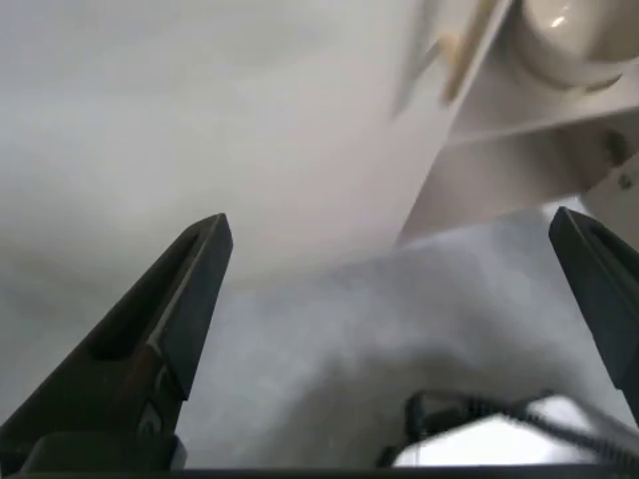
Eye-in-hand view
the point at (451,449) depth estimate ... 492 mm.
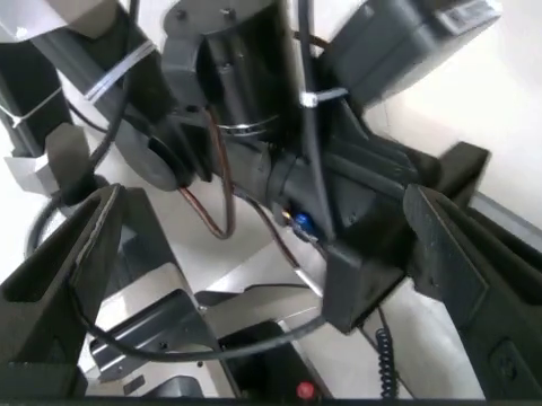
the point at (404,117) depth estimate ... 818 mm.
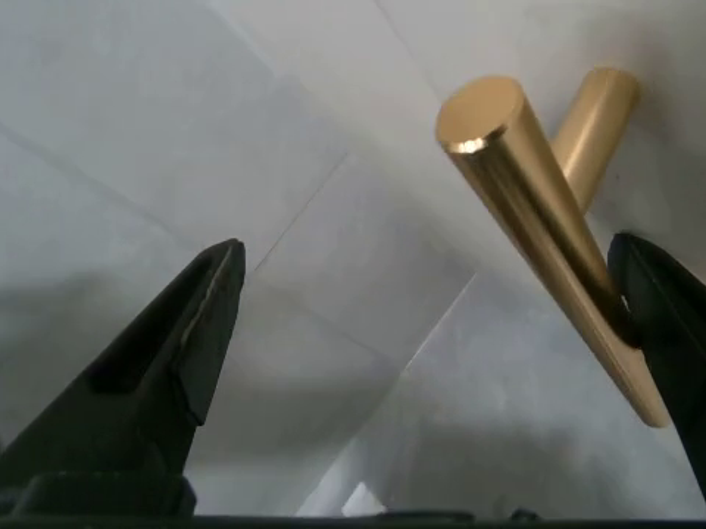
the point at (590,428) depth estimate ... 650 mm.
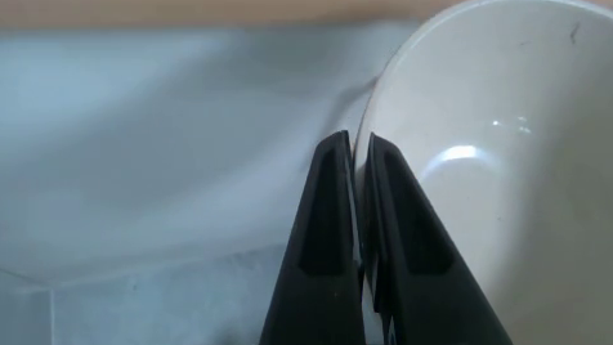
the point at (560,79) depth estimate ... 157 mm.
